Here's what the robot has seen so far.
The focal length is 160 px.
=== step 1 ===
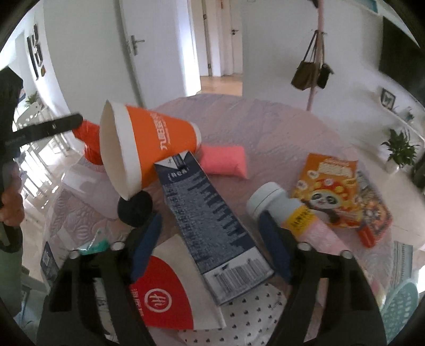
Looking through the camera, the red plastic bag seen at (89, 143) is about 14.1 cm away.
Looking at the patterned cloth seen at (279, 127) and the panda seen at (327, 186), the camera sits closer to the panda.
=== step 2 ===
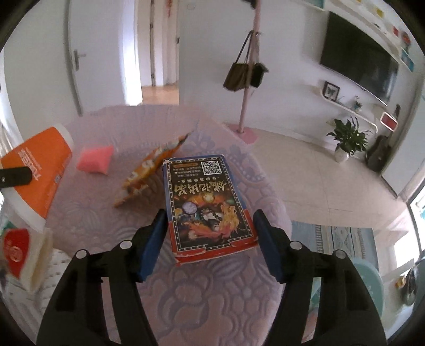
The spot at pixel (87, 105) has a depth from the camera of 110.1 cm.
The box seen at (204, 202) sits 12.0 cm from the camera.
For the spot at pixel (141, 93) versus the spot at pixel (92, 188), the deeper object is the spot at pixel (141, 93).
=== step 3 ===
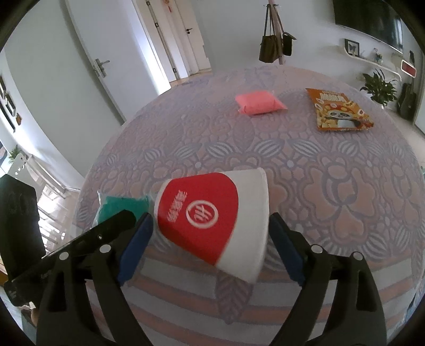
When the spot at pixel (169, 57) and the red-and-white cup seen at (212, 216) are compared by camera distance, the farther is the spot at pixel (169, 57).
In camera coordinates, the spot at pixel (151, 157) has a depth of 21.7 cm.
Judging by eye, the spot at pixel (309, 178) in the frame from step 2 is 123.3 cm from the camera.
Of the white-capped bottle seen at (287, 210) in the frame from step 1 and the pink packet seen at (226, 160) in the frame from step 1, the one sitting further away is the pink packet.
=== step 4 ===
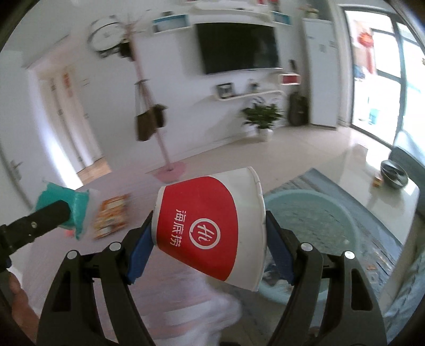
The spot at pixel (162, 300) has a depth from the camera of 14.7 cm.
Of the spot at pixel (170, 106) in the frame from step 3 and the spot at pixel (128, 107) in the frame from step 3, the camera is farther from the spot at pixel (128, 107) in the frame from step 3.
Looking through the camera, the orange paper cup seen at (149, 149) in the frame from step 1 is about 11.4 cm away.
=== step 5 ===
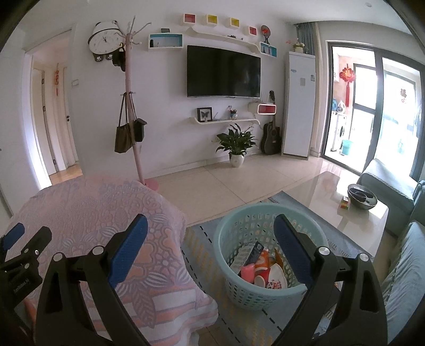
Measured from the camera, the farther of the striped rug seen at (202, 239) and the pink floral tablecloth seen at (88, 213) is the striped rug.
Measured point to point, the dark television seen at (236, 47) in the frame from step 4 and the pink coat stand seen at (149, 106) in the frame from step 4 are 114.4 cm apart.
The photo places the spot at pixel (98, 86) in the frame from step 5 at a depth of 116.5 cm.
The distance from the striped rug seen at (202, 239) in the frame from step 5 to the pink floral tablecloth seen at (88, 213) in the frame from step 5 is 45.8 cm.
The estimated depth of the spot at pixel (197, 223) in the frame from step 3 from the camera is 10.1 cm.
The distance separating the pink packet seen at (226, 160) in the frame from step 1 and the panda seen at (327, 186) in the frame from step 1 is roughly 12.4 cm.
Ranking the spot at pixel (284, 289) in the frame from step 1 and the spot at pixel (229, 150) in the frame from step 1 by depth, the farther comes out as the spot at pixel (229, 150) in the frame from step 1.
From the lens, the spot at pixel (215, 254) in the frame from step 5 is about 28.8 cm away.
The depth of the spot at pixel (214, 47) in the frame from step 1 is 229.9 cm.
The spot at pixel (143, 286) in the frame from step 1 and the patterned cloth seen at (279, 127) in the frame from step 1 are 28.3 cm apart.
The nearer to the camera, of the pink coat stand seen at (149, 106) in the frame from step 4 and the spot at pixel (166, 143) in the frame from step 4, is the pink coat stand seen at (149, 106) in the frame from step 4.
